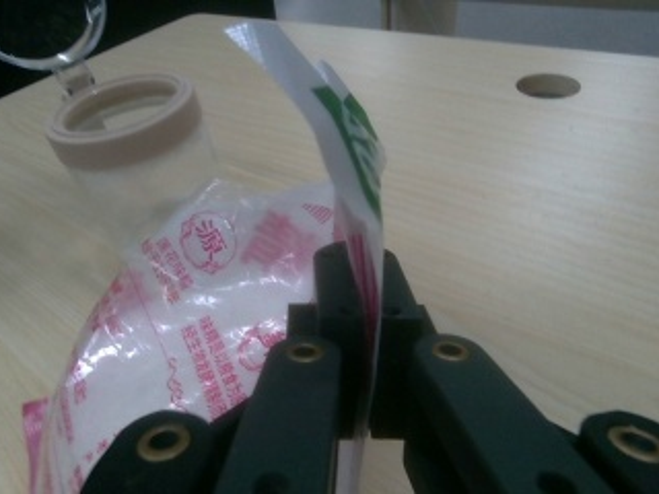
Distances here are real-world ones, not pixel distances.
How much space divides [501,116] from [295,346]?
0.34m

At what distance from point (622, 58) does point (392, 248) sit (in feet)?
1.01

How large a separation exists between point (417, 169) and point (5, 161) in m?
0.38

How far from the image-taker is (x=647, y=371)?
7.66 inches

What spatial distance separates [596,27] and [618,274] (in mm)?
2182

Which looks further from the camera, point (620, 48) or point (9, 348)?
point (620, 48)

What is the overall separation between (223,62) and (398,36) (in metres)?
0.20

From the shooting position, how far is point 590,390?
19.1 cm

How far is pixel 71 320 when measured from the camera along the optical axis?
0.25 metres

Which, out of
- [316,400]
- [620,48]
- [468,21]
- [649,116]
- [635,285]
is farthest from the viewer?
[468,21]

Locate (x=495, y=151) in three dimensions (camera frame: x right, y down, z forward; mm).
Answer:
(117, -68, 323)

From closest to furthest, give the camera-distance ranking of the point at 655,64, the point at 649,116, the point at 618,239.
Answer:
the point at 618,239, the point at 649,116, the point at 655,64

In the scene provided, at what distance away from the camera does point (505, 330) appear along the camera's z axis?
21.6cm

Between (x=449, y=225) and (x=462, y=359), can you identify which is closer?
(x=462, y=359)

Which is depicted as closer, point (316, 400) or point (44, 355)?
point (316, 400)

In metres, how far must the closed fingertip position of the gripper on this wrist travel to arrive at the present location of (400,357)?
0.04

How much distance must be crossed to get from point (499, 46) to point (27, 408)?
19.09 inches

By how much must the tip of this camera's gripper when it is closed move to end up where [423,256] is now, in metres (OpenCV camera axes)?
(0.050, -0.001, 0.145)

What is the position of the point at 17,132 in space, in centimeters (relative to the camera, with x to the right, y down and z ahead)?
(-32.3, -11.9, 44.6)

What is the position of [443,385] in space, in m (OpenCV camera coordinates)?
(0.016, 0.019, 0.063)

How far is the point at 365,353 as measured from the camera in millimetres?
81

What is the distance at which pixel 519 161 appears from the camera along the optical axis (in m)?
0.31

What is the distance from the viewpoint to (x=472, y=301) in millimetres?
231

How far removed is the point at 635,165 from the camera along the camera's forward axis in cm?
29.4

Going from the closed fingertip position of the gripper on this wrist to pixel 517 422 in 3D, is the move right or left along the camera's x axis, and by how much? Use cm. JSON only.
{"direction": "right", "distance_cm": 2.0}

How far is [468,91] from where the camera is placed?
39.2 cm

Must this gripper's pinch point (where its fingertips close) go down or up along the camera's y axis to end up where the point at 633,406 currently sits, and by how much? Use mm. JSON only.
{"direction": "down", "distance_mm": 58}
